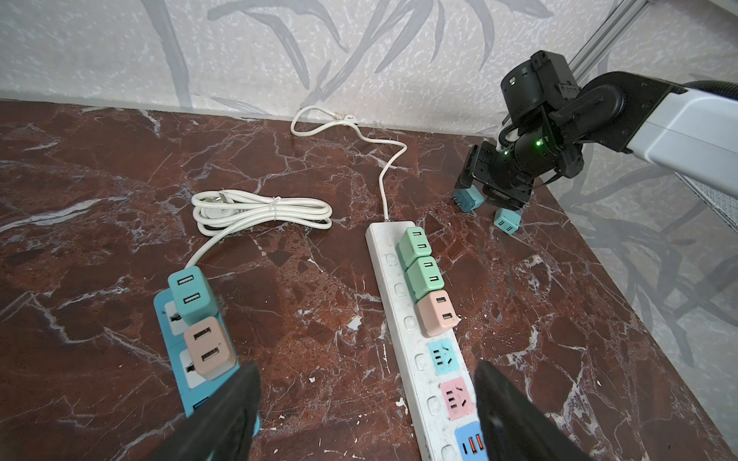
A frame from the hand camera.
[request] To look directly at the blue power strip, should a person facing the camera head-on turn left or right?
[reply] right
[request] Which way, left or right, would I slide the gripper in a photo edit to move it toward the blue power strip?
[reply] left
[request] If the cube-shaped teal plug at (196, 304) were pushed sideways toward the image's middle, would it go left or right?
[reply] right
